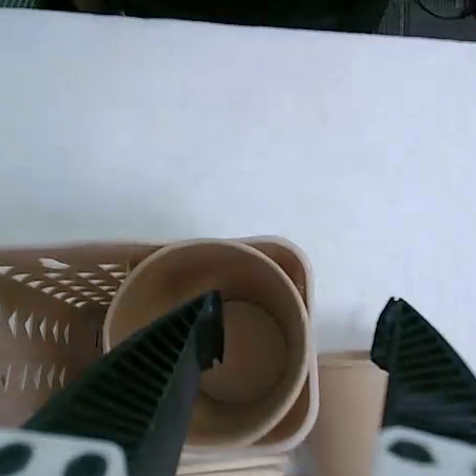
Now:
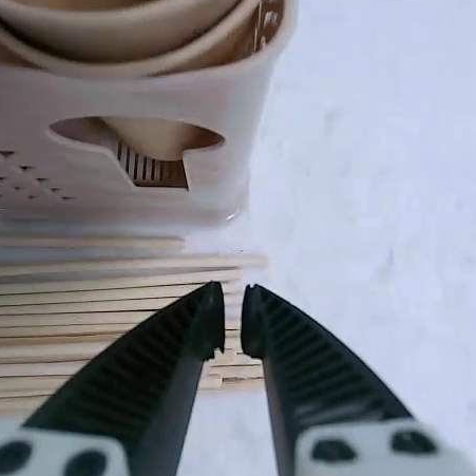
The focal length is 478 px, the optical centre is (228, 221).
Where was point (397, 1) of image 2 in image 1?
[404, 174]
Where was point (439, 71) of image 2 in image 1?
[447, 233]
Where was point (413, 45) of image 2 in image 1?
[422, 212]
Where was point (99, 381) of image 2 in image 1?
on the gripper
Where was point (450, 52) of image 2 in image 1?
[455, 215]
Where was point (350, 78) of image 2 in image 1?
[370, 245]
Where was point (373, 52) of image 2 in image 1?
[387, 220]
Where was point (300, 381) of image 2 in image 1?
on the gripper
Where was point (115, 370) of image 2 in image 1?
on the gripper
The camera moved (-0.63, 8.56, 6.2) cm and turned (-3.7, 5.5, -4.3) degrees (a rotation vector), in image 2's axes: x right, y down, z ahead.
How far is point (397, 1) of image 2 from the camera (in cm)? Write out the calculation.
Same point in image 1: (404, 174)
Lens distortion: small
Without the rotation = (404, 174) rotated by (3.7, -5.5, 4.3) degrees = (359, 156)
Shift in y = 156 - 1 = 155 px
Pixels from centre = 156 - 221 = -65 px
Depth = (focal length · move down - pixels from centre · move ahead) / shift = (478 · 8.56 - (-65) · 6.2) / 155 = (4091.68 - (-403)) / 155 = 4494.68 / 155 = 29.0 cm
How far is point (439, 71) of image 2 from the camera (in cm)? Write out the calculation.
Same point in image 1: (447, 233)
Lens distortion: small
Without the rotation = (447, 233) rotated by (3.7, -5.5, 4.3) degrees = (393, 216)
Shift in y = 216 - 71 = 145 px
Pixels from centre = 216 - 221 = -5 px
Depth = (focal length · move down - pixels from centre · move ahead) / shift = (478 · 8.56 - (-5) · 6.2) / 145 = (4091.68 - (-31)) / 145 = 4122.68 / 145 = 28.4 cm
